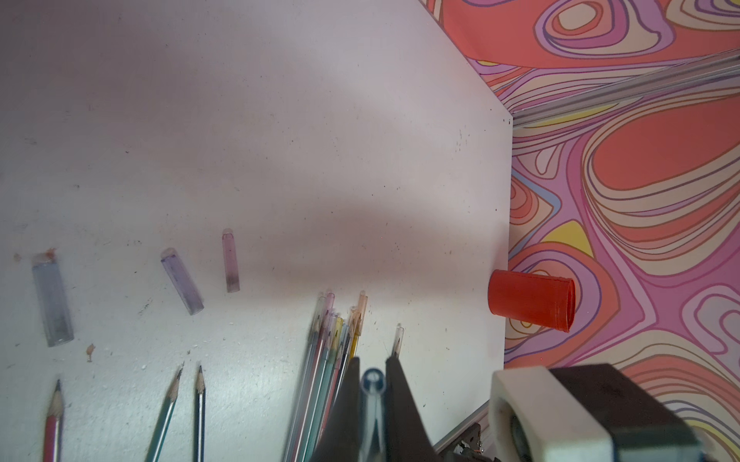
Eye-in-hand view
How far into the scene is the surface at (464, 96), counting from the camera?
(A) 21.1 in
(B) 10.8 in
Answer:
(A)
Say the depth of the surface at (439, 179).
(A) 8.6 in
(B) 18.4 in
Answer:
(B)
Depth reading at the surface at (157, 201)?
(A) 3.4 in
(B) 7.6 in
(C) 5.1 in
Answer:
(B)
